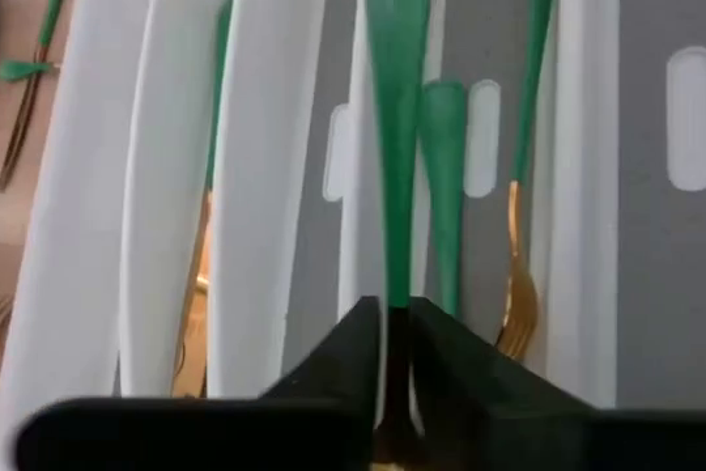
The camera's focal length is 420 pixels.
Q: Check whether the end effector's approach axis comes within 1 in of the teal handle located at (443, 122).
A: no
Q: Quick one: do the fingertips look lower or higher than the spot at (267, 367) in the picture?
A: higher
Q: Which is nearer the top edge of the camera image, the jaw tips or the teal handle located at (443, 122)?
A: the teal handle located at (443, 122)
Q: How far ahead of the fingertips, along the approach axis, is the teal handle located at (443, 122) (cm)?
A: 4.7
